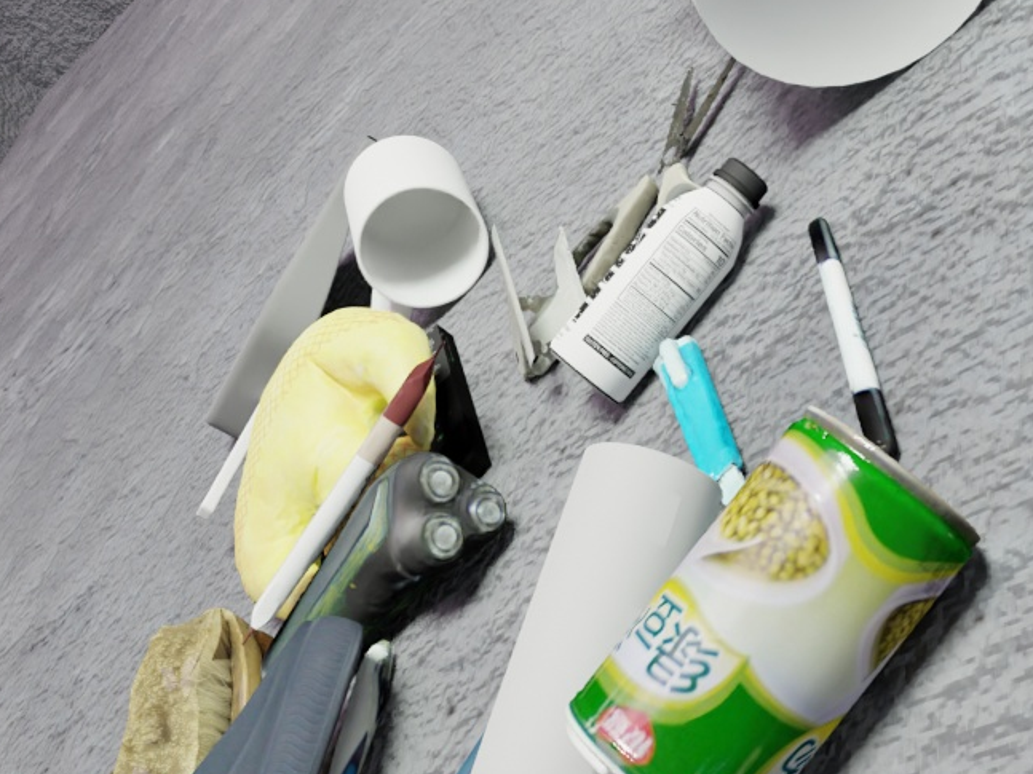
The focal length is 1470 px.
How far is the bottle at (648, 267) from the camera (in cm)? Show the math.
Endpoints: (751, 168), (581, 377)
Actual size ≈ 11.7 cm
Size in the image = √((751 - 581)² + (377 - 168)²) = 269 px
Distance from the camera = focal length · actual size / size in the image = 1470 · 11.7 / 269 = 63.9 cm
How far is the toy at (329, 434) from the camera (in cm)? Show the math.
Endpoints: (232, 524), (431, 343)
Actual size ≈ 13.9 cm
Size in the image = √((431 - 232)² + (524 - 343)²) = 269 px
Distance from the camera = focal length · actual size / size in the image = 1470 · 13.9 / 269 = 76.0 cm
